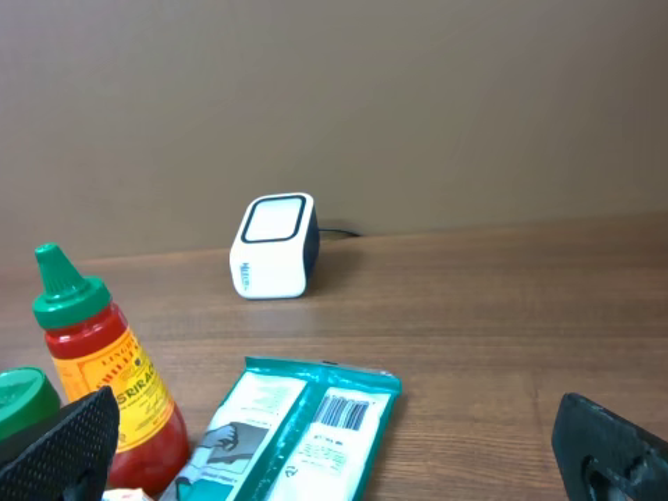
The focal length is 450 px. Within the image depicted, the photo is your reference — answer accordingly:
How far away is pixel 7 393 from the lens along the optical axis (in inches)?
11.99

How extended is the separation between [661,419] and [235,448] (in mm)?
284

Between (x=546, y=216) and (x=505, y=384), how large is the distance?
315 millimetres

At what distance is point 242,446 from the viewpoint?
12.10 inches

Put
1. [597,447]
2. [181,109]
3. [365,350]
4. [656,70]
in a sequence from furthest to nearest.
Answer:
[181,109]
[656,70]
[365,350]
[597,447]

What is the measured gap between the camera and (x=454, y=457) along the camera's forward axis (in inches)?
11.64

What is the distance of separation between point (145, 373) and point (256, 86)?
0.404m

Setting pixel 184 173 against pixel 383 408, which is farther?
pixel 184 173

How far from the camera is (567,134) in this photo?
53.3 centimetres

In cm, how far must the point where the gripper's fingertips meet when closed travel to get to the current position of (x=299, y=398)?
26.3

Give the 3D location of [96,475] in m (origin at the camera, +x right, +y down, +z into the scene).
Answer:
(-0.046, 0.044, 0.088)

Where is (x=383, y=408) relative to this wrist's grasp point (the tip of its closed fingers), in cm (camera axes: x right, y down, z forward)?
(3.5, 8.0, 23.1)

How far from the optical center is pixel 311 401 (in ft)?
1.114

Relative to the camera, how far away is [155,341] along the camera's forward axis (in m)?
0.487

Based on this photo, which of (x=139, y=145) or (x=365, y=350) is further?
(x=139, y=145)

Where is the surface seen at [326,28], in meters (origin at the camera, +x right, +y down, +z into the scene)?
(-0.009, -0.261, 0.527)

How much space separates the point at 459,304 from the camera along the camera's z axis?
17.89 inches

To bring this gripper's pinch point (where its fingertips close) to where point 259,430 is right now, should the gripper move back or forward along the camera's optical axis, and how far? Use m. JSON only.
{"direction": "forward", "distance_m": 0.223}

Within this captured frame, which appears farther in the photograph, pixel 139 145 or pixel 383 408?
pixel 139 145

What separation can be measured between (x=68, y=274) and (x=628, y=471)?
0.274m

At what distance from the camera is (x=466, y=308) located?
1.460ft

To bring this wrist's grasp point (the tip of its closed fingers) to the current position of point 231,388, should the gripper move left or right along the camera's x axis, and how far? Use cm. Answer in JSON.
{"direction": "left", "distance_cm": 8.5}

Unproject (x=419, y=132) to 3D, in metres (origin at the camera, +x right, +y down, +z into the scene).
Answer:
(0.107, -0.147, 0.563)

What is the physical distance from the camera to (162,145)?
0.634 meters

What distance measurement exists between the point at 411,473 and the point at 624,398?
161 mm

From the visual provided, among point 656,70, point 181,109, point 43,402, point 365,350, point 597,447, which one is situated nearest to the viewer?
point 597,447

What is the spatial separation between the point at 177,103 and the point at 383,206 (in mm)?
309
